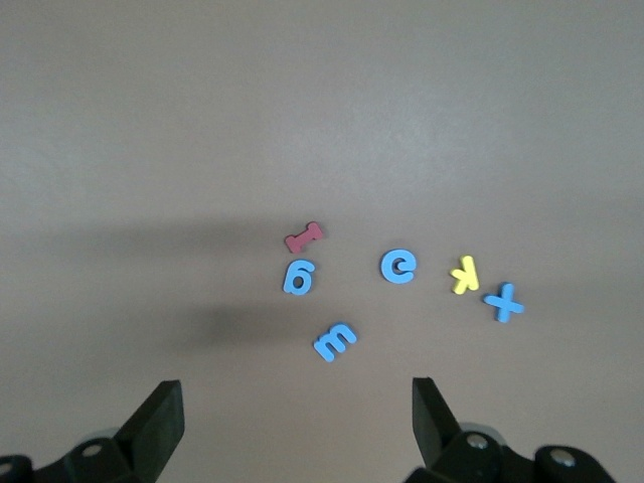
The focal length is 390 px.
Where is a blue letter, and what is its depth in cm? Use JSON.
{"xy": [396, 266], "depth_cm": 35.5}
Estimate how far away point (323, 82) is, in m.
0.334
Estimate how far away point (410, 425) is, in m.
0.384
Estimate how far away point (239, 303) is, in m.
0.362
